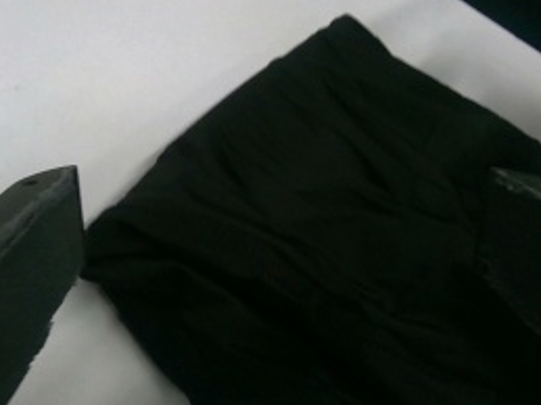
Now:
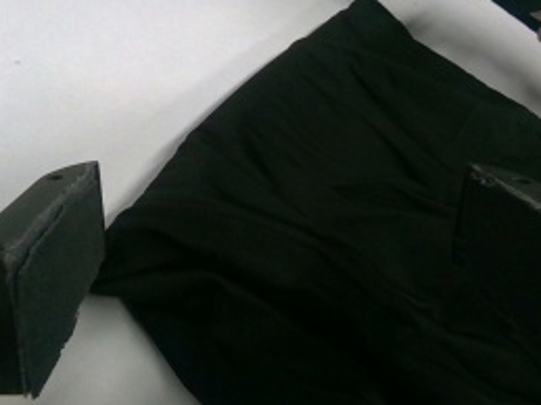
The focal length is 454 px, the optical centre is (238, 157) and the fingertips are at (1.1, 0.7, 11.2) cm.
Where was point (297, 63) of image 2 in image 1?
[273, 80]
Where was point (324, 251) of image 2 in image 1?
[280, 247]
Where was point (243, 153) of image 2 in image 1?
[216, 162]
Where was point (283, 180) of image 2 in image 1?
[255, 187]
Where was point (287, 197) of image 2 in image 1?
[258, 202]
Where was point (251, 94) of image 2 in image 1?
[230, 110]
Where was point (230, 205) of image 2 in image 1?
[204, 209]
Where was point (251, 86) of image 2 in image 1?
[228, 103]
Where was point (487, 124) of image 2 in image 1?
[458, 131]
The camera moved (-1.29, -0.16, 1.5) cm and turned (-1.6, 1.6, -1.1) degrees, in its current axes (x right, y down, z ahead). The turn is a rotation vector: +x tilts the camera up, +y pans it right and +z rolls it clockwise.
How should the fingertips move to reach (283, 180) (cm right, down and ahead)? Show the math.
Match in image 1: (255, 187)
Lens distortion: small
With the camera's turn undone = (255, 187) rotated by (1.6, -1.6, 1.1) degrees = (242, 174)
Shift in x = 242 - 283 = -41 px
Pixels from centre = 242 - 238 = 4 px
Depth = (focal length × move right - pixels from centre × move ahead) / shift = (454 × (-1.29) - 4 × 1.5) / (-41) = (-585.66 - 6) / (-41) = -591.66 / (-41) = 14.4 cm
Right of the camera = (x - centre x) × depth / focal length = (283 - 238) × 14.4 / 454 = 1.4 cm
Down from the camera = (y - centre y) × depth / focal length = (180 - 157) × 14.4 / 454 = 0.7 cm
Offset = (right, down, depth) - fingertips = (1.4, 0.7, 14.4) - (1.1, 0.7, 11.2) = (0.3, 0.0, 3.2) cm
Between the fingers? no
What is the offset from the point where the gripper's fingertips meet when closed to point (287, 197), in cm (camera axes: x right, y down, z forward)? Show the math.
Match in image 1: (258, 202)
Lens distortion: small
With the camera's turn undone = (258, 202) rotated by (1.6, -1.6, 1.1) degrees = (245, 189)
Shift in x = 245 - 287 = -42 px
Pixels from centre = 245 - 238 = 7 px
Depth = (focal length × move right - pixels from centre × move ahead) / shift = (454 × (-1.29) - 7 × 1.5) / (-42) = (-585.66 - 10.5) / (-42) = -596.16 / (-42) = 14.2 cm
Right of the camera = (x - centre x) × depth / focal length = (287 - 238) × 14.2 / 454 = 1.5 cm
Down from the camera = (y - centre y) × depth / focal length = (197 - 157) × 14.2 / 454 = 1.3 cm
Offset = (right, down, depth) - fingertips = (1.5, 1.3, 14.2) - (1.1, 0.7, 11.2) = (0.4, 0.6, 3.0) cm
Between the fingers? no
